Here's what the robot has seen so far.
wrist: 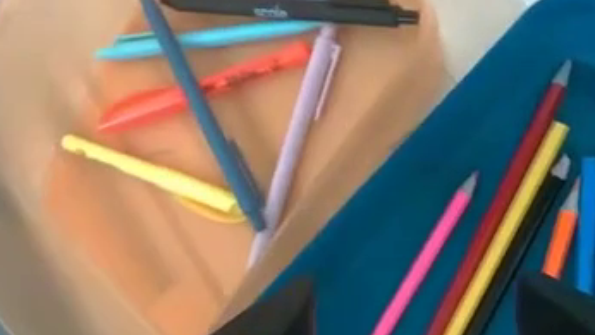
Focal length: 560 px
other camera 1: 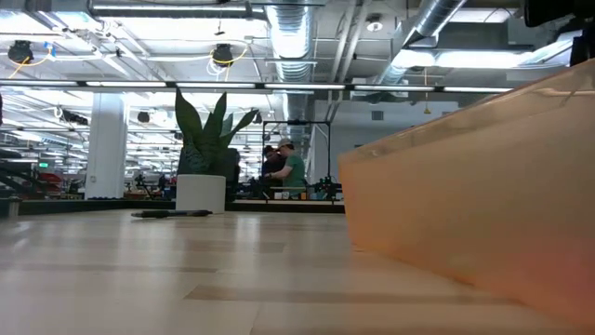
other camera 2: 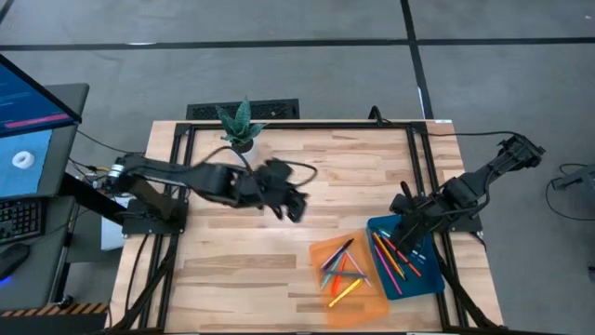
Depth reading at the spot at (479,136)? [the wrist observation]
24.4 centimeters

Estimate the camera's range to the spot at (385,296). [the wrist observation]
27.0 centimeters

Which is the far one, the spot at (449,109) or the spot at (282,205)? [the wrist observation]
the spot at (282,205)

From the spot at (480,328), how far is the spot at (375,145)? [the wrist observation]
9.8 centimeters

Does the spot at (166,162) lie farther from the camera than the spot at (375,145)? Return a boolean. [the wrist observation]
true

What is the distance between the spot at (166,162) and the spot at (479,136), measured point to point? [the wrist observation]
17.9 centimeters

